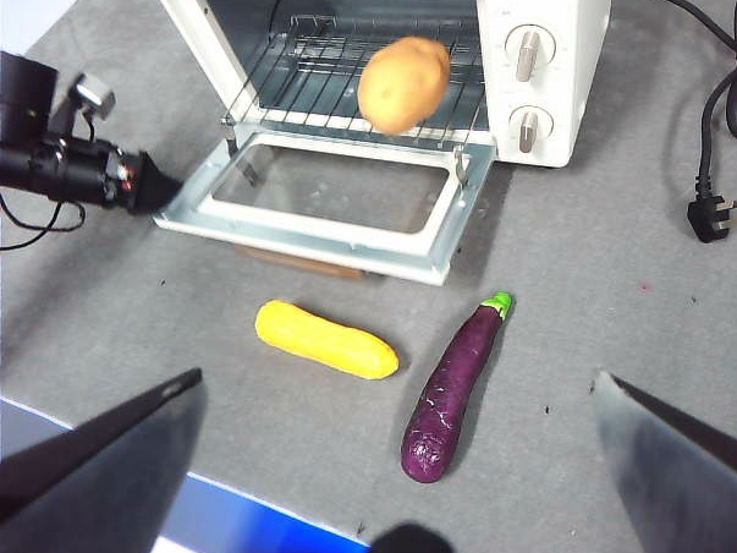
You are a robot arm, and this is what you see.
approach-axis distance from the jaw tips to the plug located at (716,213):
31 centimetres.
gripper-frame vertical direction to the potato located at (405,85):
Up.
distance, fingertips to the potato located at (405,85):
36 centimetres.
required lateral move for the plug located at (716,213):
Right.
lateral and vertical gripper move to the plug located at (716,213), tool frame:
Right 25 centimetres, down 4 centimetres.
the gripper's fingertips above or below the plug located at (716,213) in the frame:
Below.
